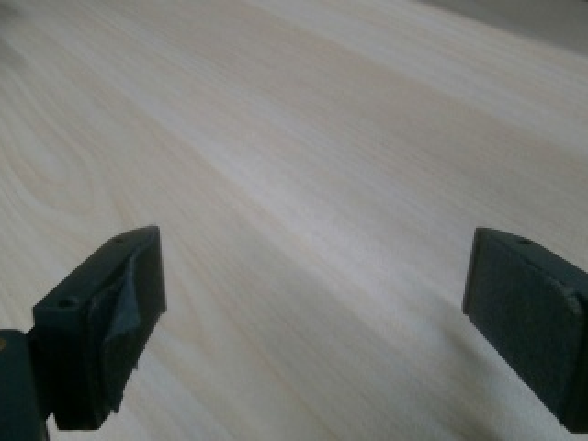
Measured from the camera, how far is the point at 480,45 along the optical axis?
166mm

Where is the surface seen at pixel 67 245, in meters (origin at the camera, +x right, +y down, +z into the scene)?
(-0.091, 0.010, 0.155)

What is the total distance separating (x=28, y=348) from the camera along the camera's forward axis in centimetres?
6.1

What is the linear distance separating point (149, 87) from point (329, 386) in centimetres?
15.8

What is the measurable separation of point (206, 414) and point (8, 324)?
86 mm

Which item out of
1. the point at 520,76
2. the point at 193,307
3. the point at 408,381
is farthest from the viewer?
the point at 520,76

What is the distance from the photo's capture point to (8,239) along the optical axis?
0.531 feet

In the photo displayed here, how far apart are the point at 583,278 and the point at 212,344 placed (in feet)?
0.33

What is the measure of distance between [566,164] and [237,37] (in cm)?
15.1

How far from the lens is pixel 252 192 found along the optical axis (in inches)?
5.98

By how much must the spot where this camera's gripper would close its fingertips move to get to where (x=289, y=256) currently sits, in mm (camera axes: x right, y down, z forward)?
(-6, 4, 25)

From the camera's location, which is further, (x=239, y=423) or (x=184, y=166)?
(x=184, y=166)

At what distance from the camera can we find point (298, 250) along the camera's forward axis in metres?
0.14

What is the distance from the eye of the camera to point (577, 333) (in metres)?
0.07

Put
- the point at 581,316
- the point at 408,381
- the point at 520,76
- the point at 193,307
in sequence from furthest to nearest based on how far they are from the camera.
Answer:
the point at 520,76
the point at 193,307
the point at 408,381
the point at 581,316

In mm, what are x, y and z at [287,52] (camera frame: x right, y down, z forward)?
(-3, -78, 184)

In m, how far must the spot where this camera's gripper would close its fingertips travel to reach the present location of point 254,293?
0.03

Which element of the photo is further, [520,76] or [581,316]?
[520,76]

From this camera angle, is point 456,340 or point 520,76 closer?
point 456,340

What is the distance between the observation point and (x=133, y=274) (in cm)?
7.9

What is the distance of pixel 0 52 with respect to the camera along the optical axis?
0.23 metres

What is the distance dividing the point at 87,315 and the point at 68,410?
0.058 feet

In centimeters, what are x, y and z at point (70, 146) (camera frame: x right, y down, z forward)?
(-10.5, -3.5, 18.2)

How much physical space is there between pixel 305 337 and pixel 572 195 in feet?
0.32

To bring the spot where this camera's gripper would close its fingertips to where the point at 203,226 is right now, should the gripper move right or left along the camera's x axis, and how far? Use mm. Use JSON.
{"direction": "left", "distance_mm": 38}

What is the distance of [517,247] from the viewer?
0.275 feet

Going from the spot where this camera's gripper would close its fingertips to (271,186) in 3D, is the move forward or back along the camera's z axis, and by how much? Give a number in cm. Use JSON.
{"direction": "forward", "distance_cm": 3.9}
